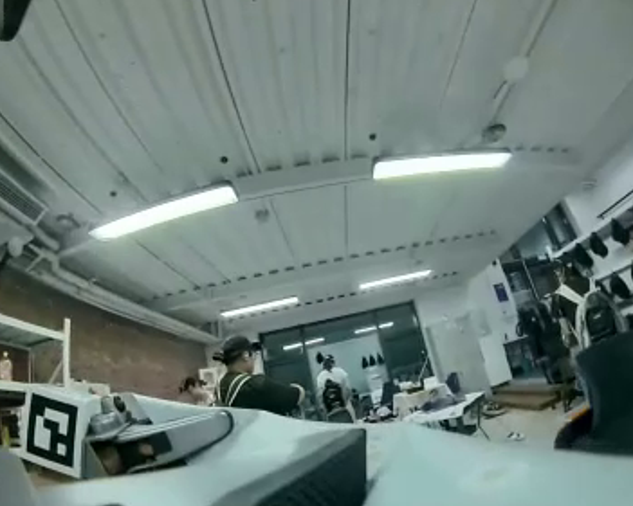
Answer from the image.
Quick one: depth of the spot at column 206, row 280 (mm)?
Approximately 3876 millimeters.
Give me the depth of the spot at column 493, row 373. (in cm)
Somewhere near 380.3 centimeters.
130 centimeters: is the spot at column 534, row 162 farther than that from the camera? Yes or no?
Yes.
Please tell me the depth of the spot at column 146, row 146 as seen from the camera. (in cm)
The spot at column 146, row 146 sits about 185.8 centimeters away.
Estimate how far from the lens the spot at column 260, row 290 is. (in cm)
It's roughly 423.0 centimeters from the lens.
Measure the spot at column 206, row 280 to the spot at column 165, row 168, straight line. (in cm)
211.2 centimeters
